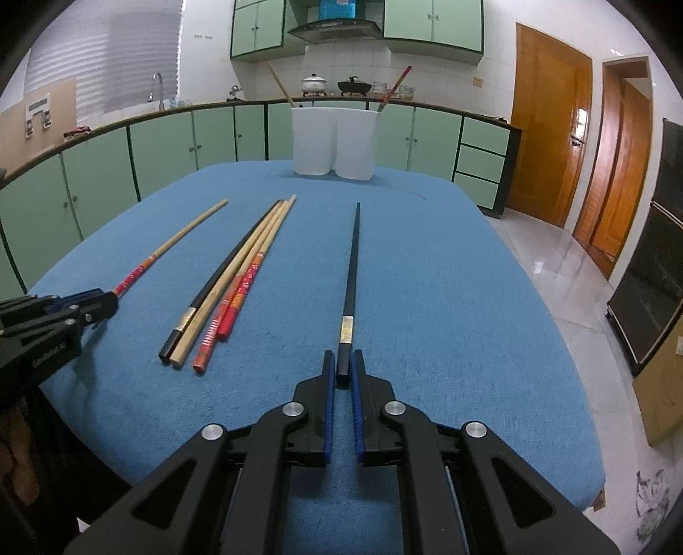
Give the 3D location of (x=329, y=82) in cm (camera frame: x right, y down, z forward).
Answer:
(-12.4, -208.5, 200.5)

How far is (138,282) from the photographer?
0.569 ft

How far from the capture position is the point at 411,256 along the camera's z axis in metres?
0.219

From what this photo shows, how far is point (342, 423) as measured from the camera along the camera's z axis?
0.108 m

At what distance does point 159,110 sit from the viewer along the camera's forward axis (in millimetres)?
1265

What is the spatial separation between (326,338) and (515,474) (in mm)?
116

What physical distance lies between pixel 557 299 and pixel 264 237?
56.29 inches

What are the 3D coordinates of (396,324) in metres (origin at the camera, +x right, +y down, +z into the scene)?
(0.033, 0.020, 0.156)

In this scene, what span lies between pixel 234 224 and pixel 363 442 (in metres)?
0.252

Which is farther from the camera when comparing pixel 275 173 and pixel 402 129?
pixel 402 129

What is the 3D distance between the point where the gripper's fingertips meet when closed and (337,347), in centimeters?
1.3

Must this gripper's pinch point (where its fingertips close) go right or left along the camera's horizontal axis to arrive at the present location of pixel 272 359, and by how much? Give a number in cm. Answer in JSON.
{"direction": "left", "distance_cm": 3.7}

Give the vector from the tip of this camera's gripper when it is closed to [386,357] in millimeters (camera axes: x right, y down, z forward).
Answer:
(23, -1, 7)

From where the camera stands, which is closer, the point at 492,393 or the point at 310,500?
the point at 310,500

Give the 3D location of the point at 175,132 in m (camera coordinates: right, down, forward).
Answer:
(-1.037, -0.988, 1.165)

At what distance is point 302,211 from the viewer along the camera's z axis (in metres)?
0.285

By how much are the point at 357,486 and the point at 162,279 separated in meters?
0.198

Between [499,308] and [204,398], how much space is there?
0.200 m

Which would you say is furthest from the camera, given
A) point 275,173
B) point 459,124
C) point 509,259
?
point 459,124

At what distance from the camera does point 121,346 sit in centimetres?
12.2

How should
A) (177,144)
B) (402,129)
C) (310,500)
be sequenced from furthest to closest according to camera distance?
(402,129)
(177,144)
(310,500)

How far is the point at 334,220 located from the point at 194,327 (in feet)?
0.595

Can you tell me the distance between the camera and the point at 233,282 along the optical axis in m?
0.173

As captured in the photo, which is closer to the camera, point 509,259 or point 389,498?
point 389,498

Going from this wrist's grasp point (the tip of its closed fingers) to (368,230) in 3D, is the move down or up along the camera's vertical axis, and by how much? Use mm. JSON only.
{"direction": "up", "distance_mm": 97}

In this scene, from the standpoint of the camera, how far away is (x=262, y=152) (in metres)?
2.099

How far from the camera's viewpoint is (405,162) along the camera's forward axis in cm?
183.8
